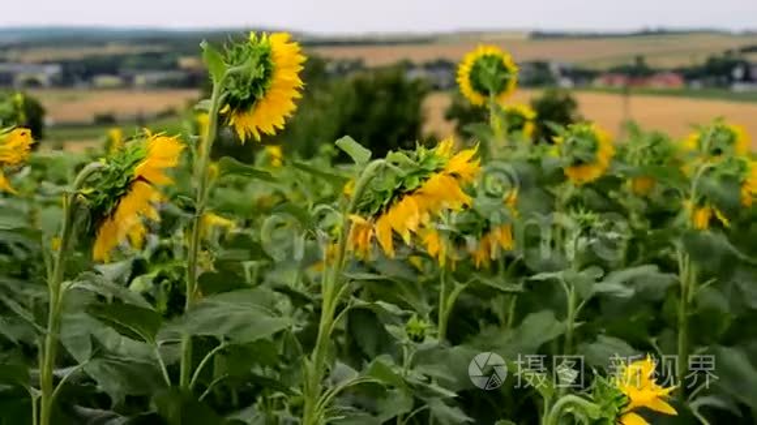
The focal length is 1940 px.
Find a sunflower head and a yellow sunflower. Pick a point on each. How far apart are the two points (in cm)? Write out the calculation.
Sunflower head: pixel (129, 190), depth ≈ 332.9 cm
Yellow sunflower: pixel (419, 202), depth ≈ 332.6 cm
Gap in the image plane ≈ 49.7 cm
Depth gap = 332.9 − 332.6 = 0.3 cm
Distance = √(gap in the image plane² + depth gap²) = √(49.7² + 0.3²) = 49.7 cm
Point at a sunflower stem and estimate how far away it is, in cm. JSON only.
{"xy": [197, 220], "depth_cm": 345.8}
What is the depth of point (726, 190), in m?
4.185
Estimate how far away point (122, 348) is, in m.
3.529
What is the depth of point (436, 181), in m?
3.322
